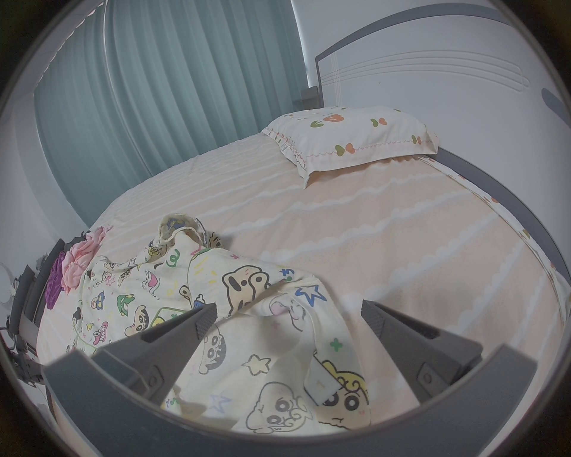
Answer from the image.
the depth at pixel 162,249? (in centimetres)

roughly 19.8 cm

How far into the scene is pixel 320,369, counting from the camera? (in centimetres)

roughly 7.3 cm

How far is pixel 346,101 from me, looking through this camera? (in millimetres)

roughly 587 mm

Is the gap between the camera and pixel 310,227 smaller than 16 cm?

nope

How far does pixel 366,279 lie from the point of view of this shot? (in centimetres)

roughly 13.8 cm

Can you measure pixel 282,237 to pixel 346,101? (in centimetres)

roughly 80.7 cm

